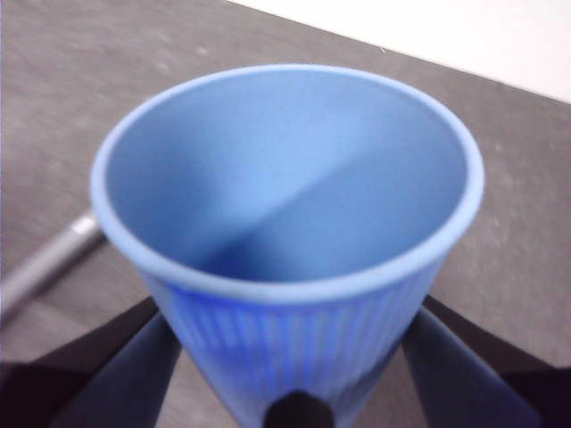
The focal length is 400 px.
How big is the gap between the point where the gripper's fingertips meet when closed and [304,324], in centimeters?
7.0

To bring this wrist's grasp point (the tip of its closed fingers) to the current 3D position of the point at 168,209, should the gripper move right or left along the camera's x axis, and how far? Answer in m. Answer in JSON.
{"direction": "left", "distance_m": 0.034}

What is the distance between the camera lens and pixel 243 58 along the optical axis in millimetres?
580

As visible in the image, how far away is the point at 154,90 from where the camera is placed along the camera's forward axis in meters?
0.491

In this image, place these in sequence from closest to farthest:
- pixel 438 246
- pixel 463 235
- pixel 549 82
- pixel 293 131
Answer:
pixel 438 246, pixel 293 131, pixel 463 235, pixel 549 82

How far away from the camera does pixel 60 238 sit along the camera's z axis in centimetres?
31.4

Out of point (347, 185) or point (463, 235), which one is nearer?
point (347, 185)

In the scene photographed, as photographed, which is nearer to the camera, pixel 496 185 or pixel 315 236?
pixel 315 236

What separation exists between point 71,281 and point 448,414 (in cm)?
28.6

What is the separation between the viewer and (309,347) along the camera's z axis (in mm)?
71

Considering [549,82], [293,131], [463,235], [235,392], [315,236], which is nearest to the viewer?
[235,392]

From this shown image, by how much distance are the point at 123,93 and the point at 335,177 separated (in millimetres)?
430

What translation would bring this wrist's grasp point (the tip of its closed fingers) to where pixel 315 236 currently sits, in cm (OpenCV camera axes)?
(0.8, -1.7, 0.9)

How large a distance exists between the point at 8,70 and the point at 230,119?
504 mm

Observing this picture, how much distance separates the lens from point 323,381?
3.29 inches

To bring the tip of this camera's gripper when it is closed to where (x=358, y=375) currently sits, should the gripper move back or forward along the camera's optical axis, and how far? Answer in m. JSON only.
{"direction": "back", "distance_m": 0.045}

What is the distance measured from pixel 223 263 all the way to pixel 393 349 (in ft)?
0.216

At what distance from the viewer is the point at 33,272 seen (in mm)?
292

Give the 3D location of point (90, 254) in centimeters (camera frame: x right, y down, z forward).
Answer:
(-16.0, 3.3, 32.0)

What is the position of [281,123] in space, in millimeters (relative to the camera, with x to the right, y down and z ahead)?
(-3, -27, 121)

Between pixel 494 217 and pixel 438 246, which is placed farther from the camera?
pixel 494 217

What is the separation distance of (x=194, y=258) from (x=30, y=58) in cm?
52.3

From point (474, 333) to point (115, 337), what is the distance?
0.297ft

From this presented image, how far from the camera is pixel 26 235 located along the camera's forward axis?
0.323m

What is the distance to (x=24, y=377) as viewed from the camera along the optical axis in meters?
0.070

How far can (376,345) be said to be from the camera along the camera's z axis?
0.081m

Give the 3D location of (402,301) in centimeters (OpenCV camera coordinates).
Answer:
(2.0, 1.6, 7.1)
